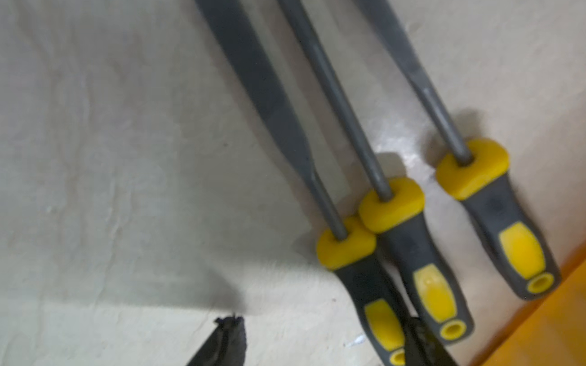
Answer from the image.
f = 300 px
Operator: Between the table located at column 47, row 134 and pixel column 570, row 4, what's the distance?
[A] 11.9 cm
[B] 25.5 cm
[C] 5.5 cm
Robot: [A]
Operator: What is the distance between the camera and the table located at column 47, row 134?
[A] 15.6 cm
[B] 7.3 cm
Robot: [B]
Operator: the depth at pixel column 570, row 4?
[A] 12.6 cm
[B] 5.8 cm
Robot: [B]
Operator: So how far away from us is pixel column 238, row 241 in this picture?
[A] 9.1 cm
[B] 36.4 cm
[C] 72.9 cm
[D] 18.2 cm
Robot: [A]
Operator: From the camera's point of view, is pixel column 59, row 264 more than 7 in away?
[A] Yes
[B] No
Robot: [B]
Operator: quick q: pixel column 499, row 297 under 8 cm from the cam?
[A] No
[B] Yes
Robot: [A]
